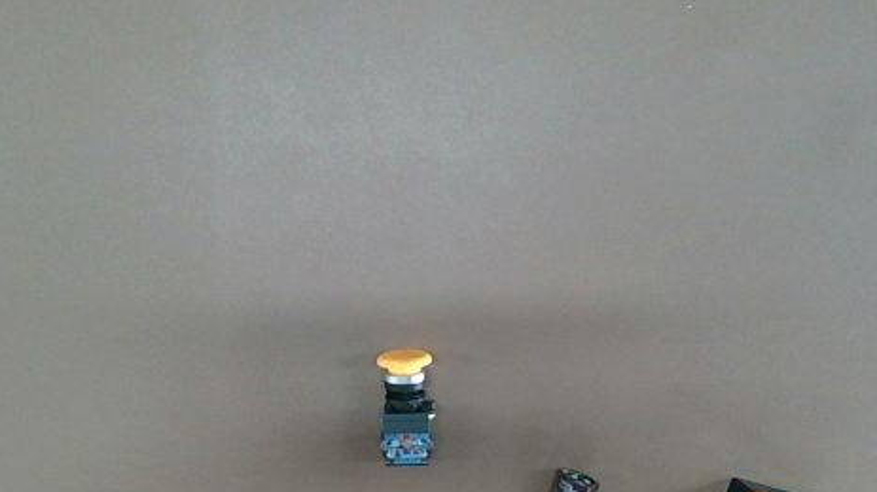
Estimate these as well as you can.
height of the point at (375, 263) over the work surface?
0.0 centimetres.

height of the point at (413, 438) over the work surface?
2.6 centimetres.

